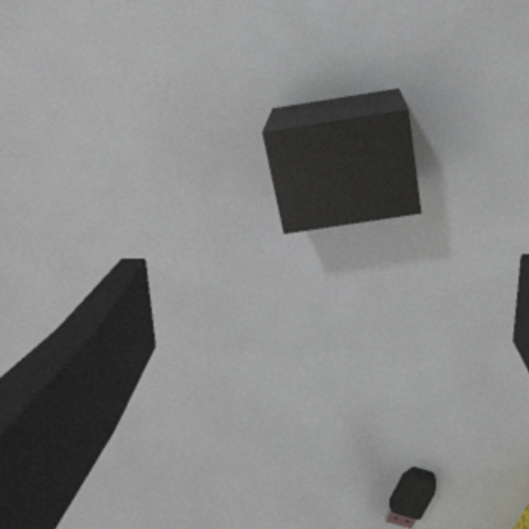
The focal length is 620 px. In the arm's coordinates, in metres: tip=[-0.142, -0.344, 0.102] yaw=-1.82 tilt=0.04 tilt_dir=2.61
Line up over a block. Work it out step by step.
Block: pixel (342, 161)
Where the gripper would land: (336, 175)
Offset right in the picture ≈ 0.002 m
Offset up in the picture ≈ 0.005 m
Picture right, in the arm's axes = (cos(yaw), sin(yaw)) = (cos(-1.82), sin(-1.82)) = (-0.247, -0.969)
Picture up, in the arm's axes = (-sin(yaw), cos(yaw)) = (0.969, -0.247)
Move = offset right × picture right + offset up × picture up = 0.002 × (-0.247, -0.969) + 0.005 × (0.969, -0.247) = (0.004, -0.003) m
New position = tip + move = (-0.142, -0.344) + (0.004, -0.003) = (-0.138, -0.347) m
Distance to move = √(0.004² + (-0.003)²) = 0.005 m
Lined up before moving (within 0.02 m)? 0.005 < 0.02, so yes
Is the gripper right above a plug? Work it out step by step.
Plug: pixel (411, 497)
Where the gripper would land: (336, 175)
Offset right in the picture ≈ 0.035 m
Offset up in the picture ≈ -0.175 m
Picture right, in the arm's axes = (cos(yaw), sin(yaw)) = (cos(-1.82), sin(-1.82)) = (-0.247, -0.969)
Picture up, in the arm's axes = (-sin(yaw), cos(yaw)) = (0.969, -0.247)
Move = offset right × picture right + offset up × picture up = 0.035 × (-0.247, -0.969) + (-0.175) × (0.969, -0.247) = (-0.178, 0.009) m
New position = tip + move = (-0.142, -0.344) + (-0.178, 0.009) = (-0.320, -0.335) m
Distance to move = √((-0.178)² + 0.009²) = 0.178 m
Lined up (within 0.02 m)? 0.178 ≥ 0.02, so no
